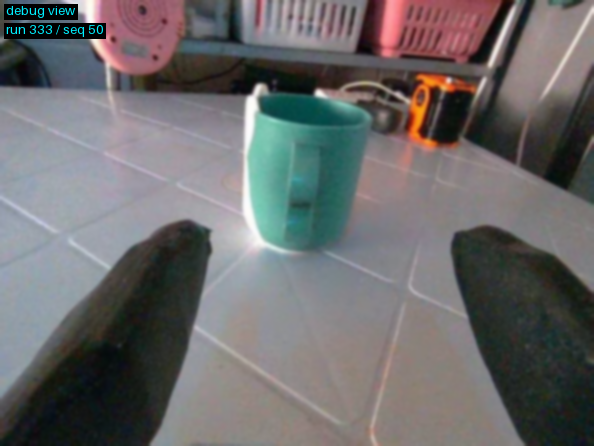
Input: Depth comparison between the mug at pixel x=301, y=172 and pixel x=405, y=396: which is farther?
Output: mug at pixel x=301, y=172
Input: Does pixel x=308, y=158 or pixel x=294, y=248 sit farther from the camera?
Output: pixel x=294, y=248
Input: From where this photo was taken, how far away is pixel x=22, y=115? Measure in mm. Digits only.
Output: 463
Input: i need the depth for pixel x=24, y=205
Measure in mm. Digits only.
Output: 284
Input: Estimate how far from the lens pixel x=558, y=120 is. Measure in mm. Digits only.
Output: 715
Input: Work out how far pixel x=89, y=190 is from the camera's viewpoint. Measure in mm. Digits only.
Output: 315
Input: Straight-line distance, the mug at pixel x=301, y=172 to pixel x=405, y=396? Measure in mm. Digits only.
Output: 128
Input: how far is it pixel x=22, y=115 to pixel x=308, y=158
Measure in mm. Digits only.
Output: 431
